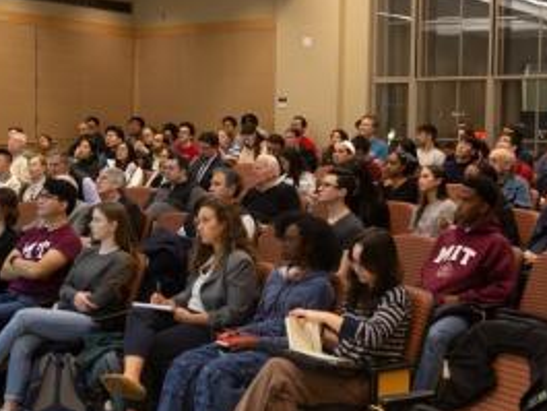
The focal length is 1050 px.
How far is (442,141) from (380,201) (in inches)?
289

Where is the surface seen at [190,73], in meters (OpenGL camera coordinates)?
(-1.27, 2.04, -16.16)

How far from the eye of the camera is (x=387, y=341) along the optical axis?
4.41 meters

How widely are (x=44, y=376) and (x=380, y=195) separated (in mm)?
2847

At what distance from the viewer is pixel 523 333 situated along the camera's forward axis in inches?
151

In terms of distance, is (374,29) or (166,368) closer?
(166,368)

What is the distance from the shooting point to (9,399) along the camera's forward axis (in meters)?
5.33

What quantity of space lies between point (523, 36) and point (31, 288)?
893 centimetres

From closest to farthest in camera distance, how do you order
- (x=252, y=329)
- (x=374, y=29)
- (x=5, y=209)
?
(x=252, y=329) → (x=5, y=209) → (x=374, y=29)

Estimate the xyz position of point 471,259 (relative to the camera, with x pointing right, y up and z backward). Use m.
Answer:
(0.94, -0.25, -5.00)

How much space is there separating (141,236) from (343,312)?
8.20 ft

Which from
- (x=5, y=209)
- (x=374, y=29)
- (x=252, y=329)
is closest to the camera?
(x=252, y=329)

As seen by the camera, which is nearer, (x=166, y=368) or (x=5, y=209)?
(x=166, y=368)

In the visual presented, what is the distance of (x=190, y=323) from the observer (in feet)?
16.8

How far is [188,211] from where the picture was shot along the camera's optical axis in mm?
8031

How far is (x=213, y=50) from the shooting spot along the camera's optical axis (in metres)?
15.8

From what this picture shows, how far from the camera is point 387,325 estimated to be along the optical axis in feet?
14.4

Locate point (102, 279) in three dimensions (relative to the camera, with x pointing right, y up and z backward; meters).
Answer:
(-0.90, -0.39, -5.56)

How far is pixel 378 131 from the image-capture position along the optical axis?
14.3 m

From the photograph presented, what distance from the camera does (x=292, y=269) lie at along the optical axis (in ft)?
16.4

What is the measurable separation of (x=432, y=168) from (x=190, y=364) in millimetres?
2406

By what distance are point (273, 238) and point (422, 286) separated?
4.27 ft
